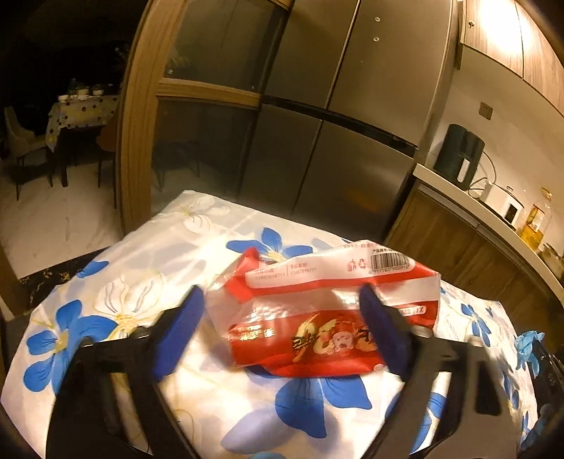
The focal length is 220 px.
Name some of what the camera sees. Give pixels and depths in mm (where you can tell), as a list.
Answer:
- glove (529, 344)
- steel fridge (335, 141): 726 mm
- floral tablecloth (141, 247): 191 mm

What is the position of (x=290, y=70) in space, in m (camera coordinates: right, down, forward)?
(0.041, -0.683, 0.745)

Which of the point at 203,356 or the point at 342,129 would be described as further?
the point at 342,129

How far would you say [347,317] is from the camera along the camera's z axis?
136 millimetres

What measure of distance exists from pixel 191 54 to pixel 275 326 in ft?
3.124

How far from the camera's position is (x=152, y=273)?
0.164 metres

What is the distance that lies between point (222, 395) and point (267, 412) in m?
0.029

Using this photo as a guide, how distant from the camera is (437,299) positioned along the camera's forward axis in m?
0.119

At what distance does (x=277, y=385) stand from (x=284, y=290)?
6.7 cm

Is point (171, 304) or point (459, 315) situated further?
point (459, 315)

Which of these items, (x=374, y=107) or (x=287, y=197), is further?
(x=287, y=197)

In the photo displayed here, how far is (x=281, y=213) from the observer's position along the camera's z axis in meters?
0.978

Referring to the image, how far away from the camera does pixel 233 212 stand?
304 millimetres

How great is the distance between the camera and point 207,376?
10.9 centimetres

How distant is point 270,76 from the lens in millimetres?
817

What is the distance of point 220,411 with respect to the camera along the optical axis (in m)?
0.091

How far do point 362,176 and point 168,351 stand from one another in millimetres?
754

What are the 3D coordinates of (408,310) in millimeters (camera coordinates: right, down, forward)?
(89, 56, 126)
